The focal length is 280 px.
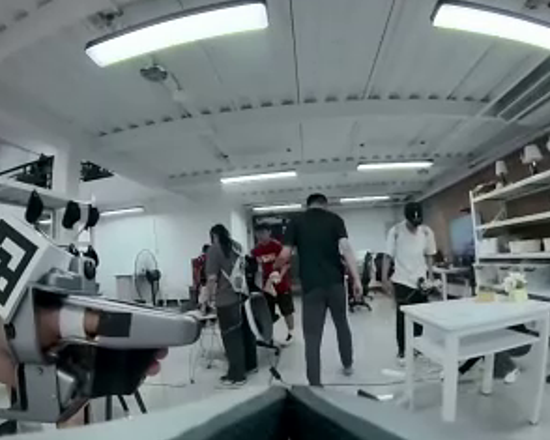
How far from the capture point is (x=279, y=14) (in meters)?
1.820

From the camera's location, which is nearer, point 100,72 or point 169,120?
point 100,72

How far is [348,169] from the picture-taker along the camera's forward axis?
14.649ft

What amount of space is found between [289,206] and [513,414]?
13.687ft

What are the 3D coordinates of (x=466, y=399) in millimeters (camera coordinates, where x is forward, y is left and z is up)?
(1578, -1430, -1326)

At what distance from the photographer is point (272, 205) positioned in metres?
4.795

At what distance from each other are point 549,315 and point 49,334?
204.4 cm

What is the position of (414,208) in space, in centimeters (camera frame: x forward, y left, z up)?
(248.8, -132.0, 12.3)

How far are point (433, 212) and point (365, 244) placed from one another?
7.805ft

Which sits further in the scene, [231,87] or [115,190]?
[115,190]

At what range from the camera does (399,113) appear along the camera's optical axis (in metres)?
2.888

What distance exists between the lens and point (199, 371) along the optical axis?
2693 mm

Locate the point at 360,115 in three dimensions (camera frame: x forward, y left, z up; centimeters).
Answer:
(293.6, -92.1, 116.5)

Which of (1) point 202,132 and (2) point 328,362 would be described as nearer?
(2) point 328,362

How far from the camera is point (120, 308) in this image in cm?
19.4

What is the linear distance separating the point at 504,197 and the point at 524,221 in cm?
83.8

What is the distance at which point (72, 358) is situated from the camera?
0.631 ft

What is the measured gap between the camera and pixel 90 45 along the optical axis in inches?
57.81

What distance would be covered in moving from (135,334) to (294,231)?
2129 millimetres

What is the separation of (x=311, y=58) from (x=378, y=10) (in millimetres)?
737

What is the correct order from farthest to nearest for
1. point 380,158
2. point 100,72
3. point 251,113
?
point 380,158 > point 251,113 > point 100,72

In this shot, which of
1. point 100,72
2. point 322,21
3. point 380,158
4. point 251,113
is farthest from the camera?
point 380,158

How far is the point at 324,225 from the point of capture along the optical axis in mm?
2223
